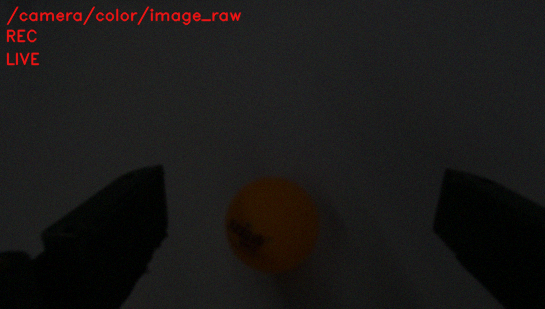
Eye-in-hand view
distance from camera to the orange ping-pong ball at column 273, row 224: 10 cm
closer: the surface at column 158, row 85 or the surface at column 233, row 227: the surface at column 233, row 227
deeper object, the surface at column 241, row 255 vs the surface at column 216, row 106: the surface at column 216, row 106
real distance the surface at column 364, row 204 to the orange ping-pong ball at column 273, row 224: 6 cm
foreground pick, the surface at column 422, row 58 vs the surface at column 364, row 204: the surface at column 364, row 204
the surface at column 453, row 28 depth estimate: 17 cm
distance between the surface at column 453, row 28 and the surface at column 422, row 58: 3 cm
